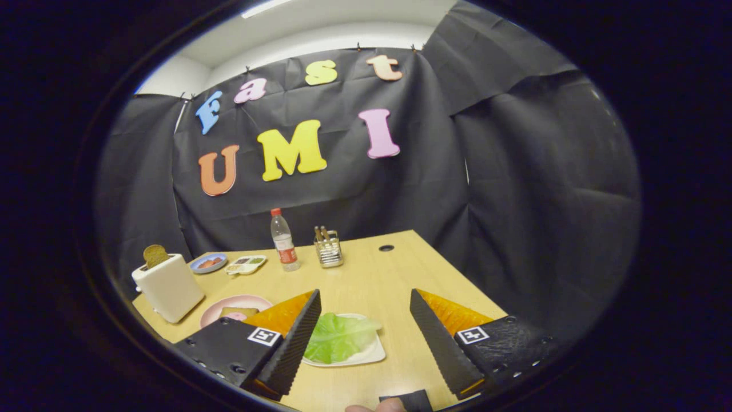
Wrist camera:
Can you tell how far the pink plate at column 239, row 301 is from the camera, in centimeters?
31.0 centimeters

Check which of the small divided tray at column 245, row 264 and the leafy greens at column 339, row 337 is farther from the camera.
the small divided tray

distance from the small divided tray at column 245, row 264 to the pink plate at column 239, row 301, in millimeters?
307 millimeters

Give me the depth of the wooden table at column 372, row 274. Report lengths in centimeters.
47.2 centimeters

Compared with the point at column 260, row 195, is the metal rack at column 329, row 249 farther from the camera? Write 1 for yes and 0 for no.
0

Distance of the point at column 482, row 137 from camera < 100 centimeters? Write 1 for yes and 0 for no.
1

